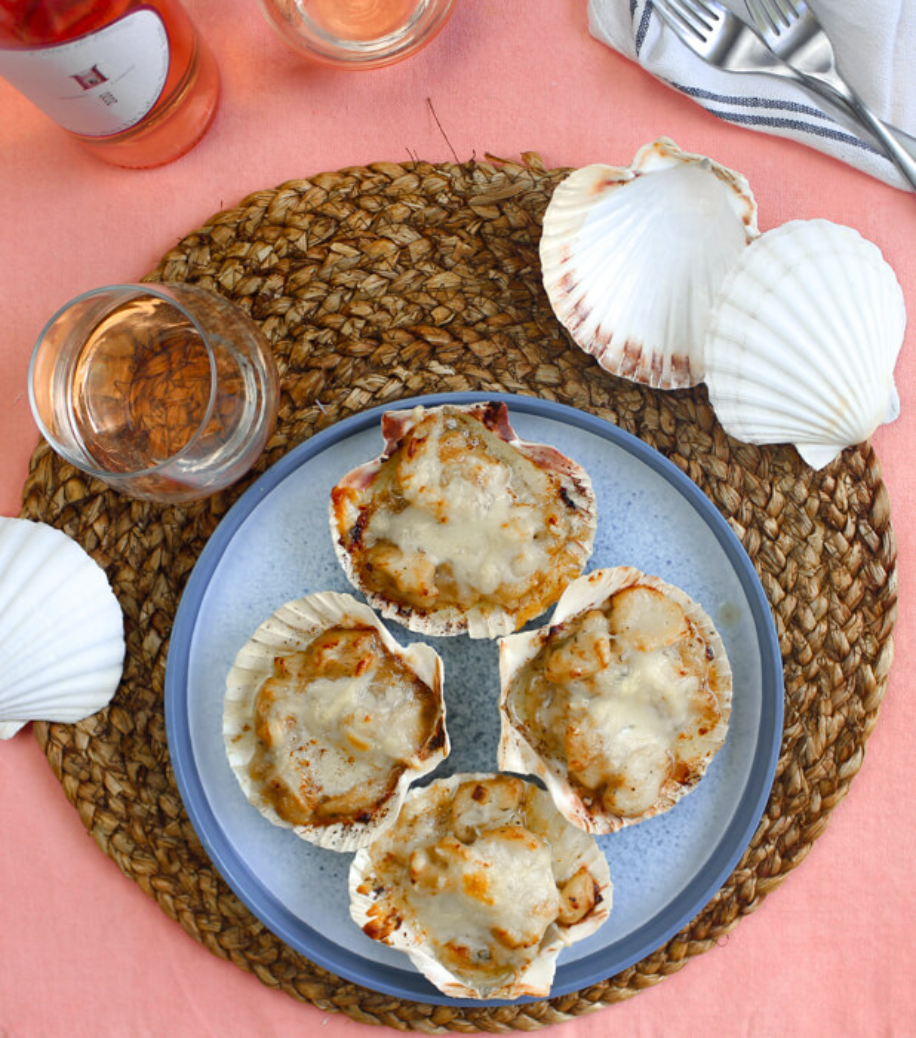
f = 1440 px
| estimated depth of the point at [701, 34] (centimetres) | 64.8 |
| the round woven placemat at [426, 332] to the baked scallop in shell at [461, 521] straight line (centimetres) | 9.6 |
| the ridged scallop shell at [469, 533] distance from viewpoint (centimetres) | 59.1 |
